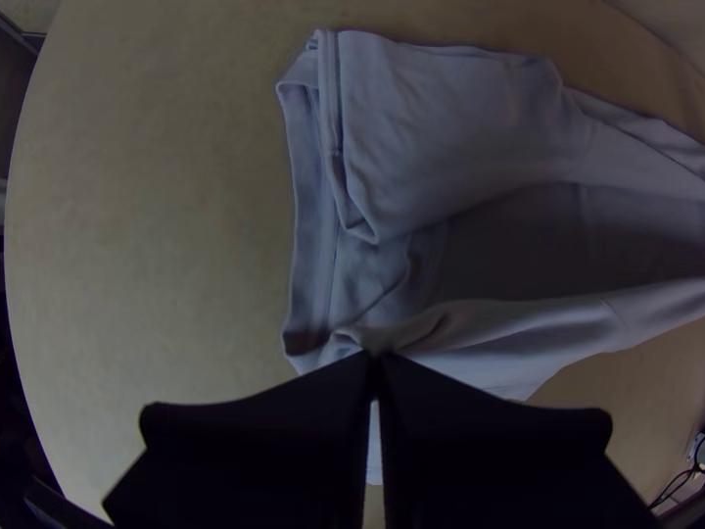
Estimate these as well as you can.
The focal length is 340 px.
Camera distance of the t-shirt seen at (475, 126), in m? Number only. 0.204
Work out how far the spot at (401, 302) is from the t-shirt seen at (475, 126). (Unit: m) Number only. 0.127
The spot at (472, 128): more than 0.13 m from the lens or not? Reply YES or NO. YES
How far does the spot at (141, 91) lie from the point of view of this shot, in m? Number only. 0.192
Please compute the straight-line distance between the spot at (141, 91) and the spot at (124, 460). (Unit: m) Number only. 0.288
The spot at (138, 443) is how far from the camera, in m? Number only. 0.196
